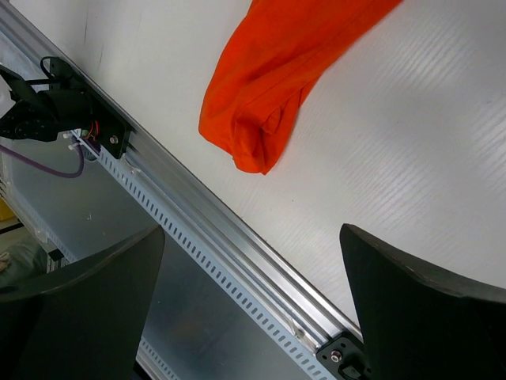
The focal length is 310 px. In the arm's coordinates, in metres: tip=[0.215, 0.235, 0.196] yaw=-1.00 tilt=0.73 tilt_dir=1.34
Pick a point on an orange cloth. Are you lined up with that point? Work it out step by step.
Orange cloth: at (285, 43)
Where the gripper would land if lowered vertically: (354, 150)
Error right in the picture: about -0.065 m
Error up in the picture: about 0.094 m
Picture right, in the arm's axes = (cos(yaw), sin(yaw)) = (cos(-1.00), sin(-1.00)) = (0.540, -0.841)
Picture up, in the arm's axes = (-sin(yaw), cos(yaw)) = (0.841, 0.540)
Move = error right * picture right + error up * picture up = -0.065 * (0.540, -0.841) + 0.094 * (0.841, 0.540) = (0.044, 0.105) m
New position = tip + move = (0.215, 0.235) + (0.044, 0.105) = (0.259, 0.340) m
Distance to move = sqrt(0.044^2 + 0.105^2) = 0.114 m
Lined up (within 0.02 m)? 0.114 >= 0.02, so no
